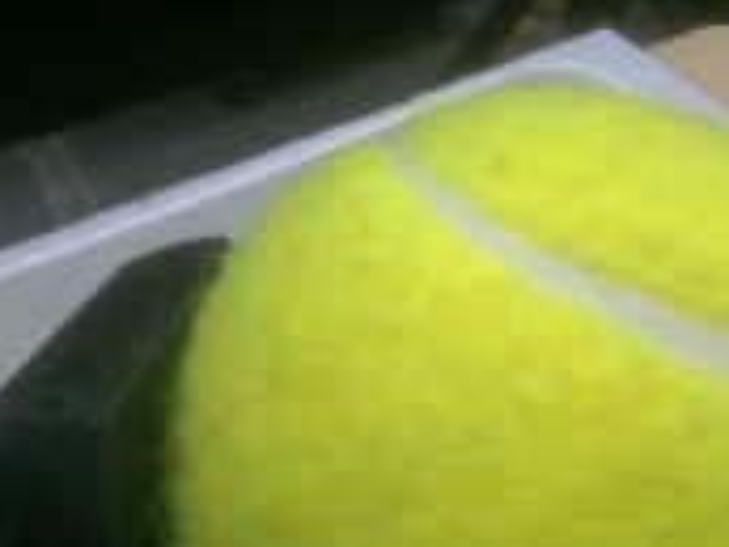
the spot at pixel (298,171) distance from viewpoint (centimeters) ... 25
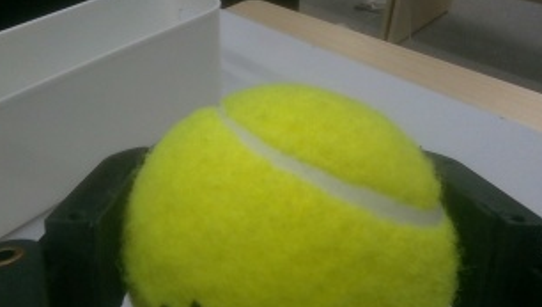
the spot at pixel (424,201) distance from viewpoint (centimeters) ... 7
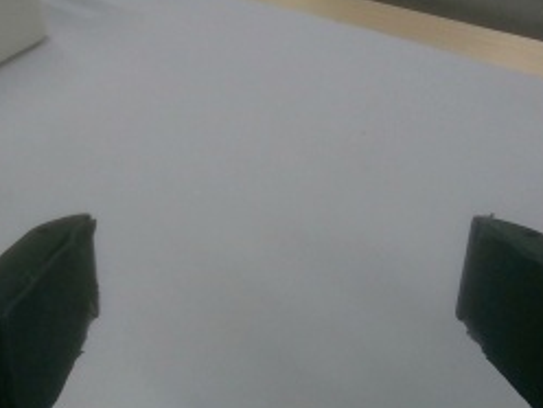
the spot at pixel (128,363) distance from viewpoint (centimeters) ... 20
